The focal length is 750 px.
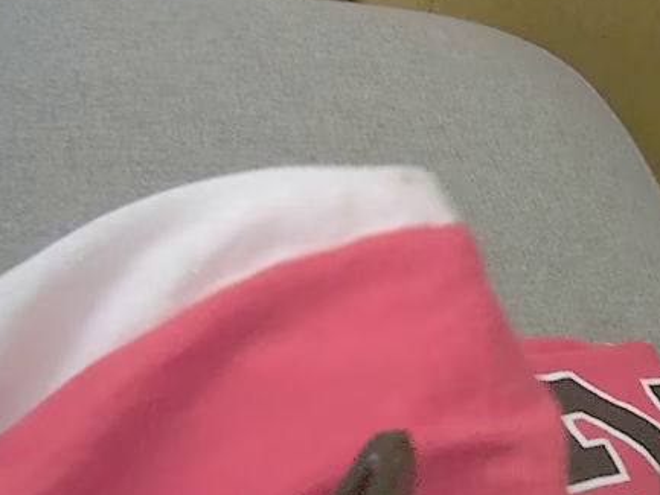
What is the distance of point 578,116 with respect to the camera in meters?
0.370

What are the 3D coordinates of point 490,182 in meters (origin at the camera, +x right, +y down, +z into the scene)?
(0.066, -0.028, 0.316)

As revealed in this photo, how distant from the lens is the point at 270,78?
340 mm

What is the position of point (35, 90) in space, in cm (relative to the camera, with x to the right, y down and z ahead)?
(-10.1, -5.3, 31.5)

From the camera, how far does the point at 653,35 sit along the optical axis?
43.8cm

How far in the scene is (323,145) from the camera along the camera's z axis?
1.031 ft

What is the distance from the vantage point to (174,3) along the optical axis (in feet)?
1.200

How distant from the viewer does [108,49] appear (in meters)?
0.338

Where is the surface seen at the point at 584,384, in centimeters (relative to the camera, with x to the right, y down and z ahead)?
(8.3, 4.4, 23.7)

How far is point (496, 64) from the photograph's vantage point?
0.384 meters

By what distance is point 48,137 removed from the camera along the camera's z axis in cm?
29.8

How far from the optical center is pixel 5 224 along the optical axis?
10.58 inches
